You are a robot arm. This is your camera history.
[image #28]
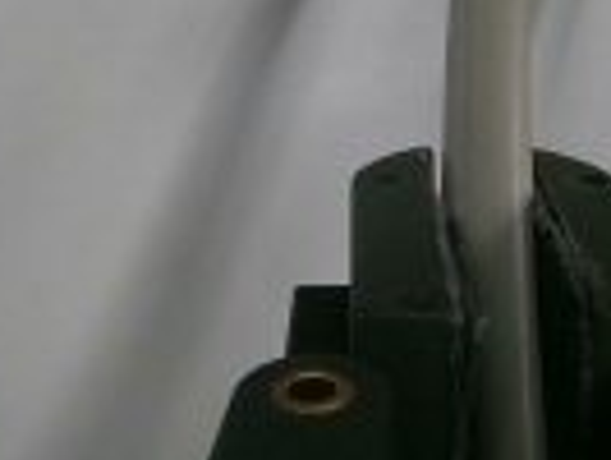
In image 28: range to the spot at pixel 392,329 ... 0.08 m.
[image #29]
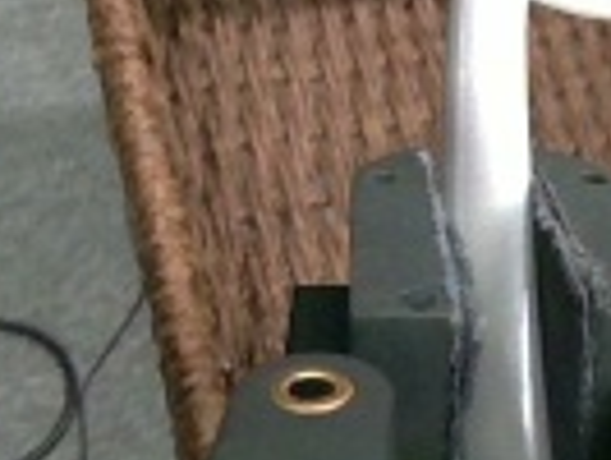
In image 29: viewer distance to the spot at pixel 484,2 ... 0.13 m.
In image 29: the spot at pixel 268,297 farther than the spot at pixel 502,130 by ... 0.17 m.
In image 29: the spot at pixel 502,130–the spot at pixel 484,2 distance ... 0.02 m.
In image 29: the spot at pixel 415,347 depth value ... 0.08 m.
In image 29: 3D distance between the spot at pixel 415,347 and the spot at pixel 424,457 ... 0.01 m.
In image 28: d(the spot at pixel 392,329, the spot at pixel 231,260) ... 0.09 m.
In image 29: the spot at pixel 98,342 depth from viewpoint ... 0.98 m.
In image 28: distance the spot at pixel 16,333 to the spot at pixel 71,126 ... 0.04 m.
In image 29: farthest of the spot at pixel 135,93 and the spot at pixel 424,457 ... The spot at pixel 135,93.
